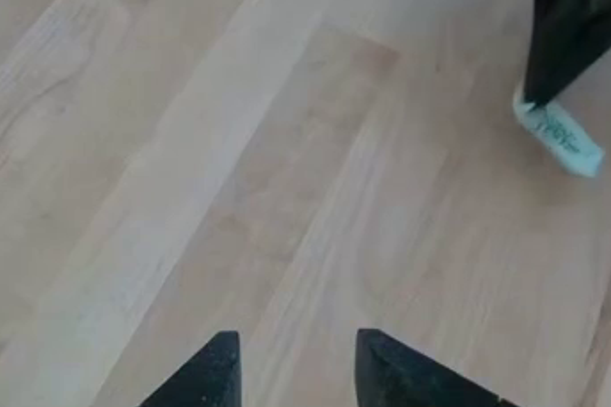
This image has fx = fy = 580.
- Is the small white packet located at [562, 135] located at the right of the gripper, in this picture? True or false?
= True.
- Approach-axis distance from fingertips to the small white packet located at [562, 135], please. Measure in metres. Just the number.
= 0.20
